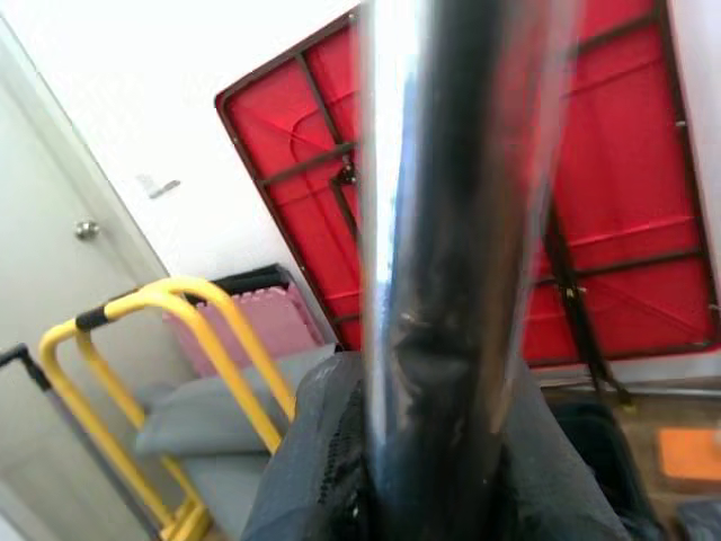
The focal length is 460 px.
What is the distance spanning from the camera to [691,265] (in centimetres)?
85.9

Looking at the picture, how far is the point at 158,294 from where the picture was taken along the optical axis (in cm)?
100.5

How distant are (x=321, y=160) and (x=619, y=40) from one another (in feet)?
1.996

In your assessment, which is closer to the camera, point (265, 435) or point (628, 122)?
point (628, 122)

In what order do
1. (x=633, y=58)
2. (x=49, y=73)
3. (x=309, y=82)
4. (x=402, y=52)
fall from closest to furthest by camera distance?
1. (x=402, y=52)
2. (x=633, y=58)
3. (x=309, y=82)
4. (x=49, y=73)

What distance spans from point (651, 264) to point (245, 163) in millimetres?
907

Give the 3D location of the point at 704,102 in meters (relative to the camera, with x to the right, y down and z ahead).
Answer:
(0.606, -0.285, 0.804)

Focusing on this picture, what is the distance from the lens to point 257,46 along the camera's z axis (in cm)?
103.1

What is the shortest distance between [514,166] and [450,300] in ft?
0.062

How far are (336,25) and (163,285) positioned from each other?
0.664 m

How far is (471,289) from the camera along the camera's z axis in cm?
6.0

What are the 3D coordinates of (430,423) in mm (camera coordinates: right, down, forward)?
(10, 23, 66)

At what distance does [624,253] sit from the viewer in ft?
2.932

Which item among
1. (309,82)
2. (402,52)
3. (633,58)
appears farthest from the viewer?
(309,82)

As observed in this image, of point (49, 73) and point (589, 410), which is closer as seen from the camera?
point (589, 410)

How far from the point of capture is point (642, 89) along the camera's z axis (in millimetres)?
774

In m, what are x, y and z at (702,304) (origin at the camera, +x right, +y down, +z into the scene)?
(0.661, 0.078, 0.880)

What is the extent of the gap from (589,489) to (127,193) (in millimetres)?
1613

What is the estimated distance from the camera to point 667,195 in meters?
0.825

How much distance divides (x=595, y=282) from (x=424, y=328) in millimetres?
997

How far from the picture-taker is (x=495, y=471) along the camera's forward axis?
69 mm

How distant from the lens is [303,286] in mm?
1335

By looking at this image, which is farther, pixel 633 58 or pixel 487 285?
pixel 633 58
